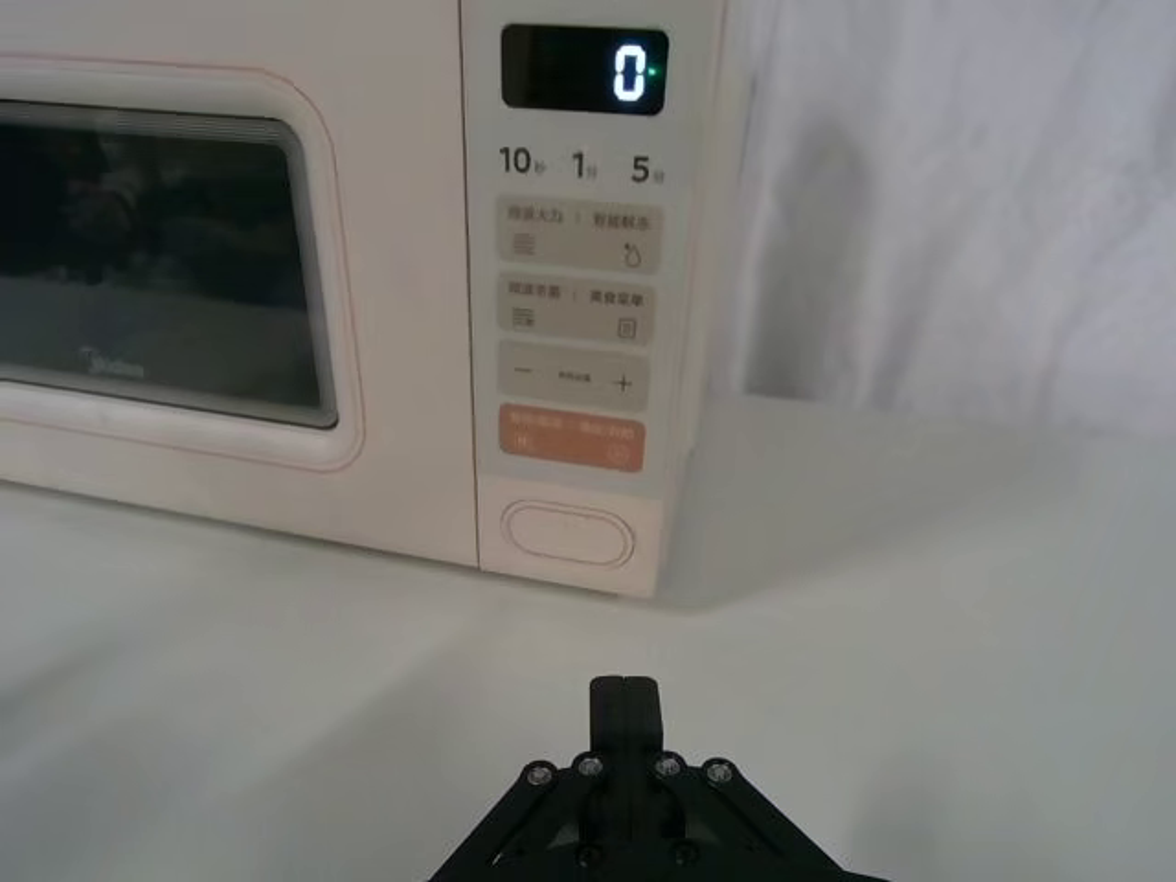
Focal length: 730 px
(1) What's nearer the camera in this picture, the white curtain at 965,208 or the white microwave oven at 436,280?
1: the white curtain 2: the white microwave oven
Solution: 2
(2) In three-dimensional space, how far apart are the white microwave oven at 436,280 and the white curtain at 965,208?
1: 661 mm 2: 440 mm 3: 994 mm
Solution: 2
